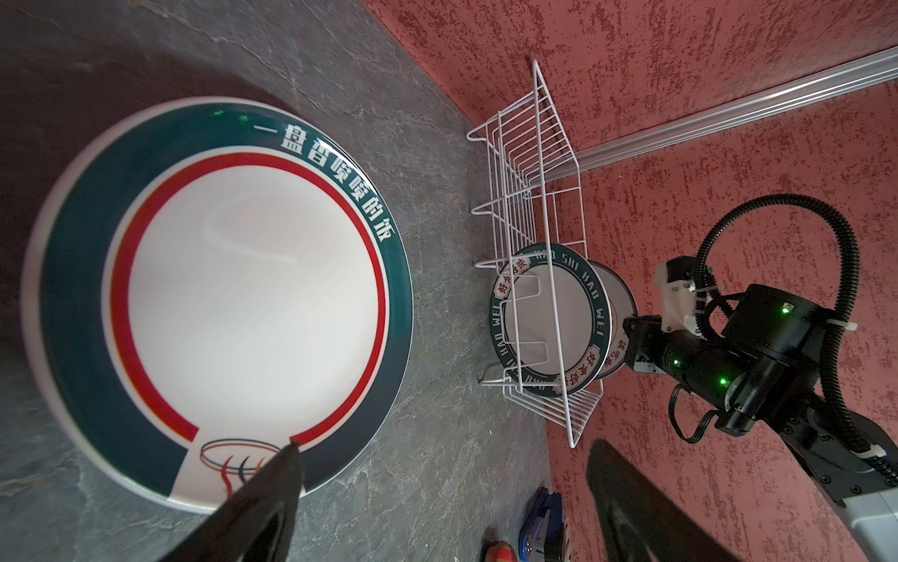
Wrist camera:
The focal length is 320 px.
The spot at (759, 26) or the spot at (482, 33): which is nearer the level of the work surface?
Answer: spot at (482, 33)
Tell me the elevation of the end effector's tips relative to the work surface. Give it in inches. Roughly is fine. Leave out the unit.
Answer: 6
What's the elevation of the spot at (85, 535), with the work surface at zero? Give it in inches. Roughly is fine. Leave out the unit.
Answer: 0
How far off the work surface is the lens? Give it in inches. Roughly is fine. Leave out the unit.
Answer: 8
